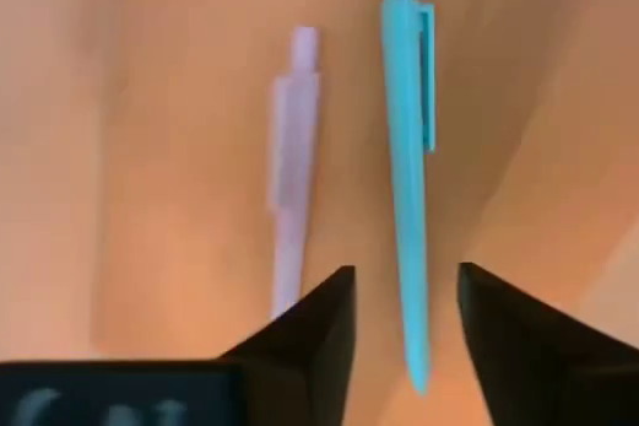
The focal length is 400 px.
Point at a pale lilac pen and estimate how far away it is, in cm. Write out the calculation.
Location: (293, 172)
Edge pixels: (271, 172), (311, 173)
Size in the image = √((311 − 271)² + (173 − 172)²) = 40 px
Real size ≈ 1.3 cm
Depth = focal length × real size ÷ size in the image = 400 × 1.3 ÷ 40 = 13.0 cm
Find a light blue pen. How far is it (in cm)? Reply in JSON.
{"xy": [409, 198], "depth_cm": 12.0}
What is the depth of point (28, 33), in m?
0.105
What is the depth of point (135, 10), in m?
0.102
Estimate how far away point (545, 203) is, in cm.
12.4
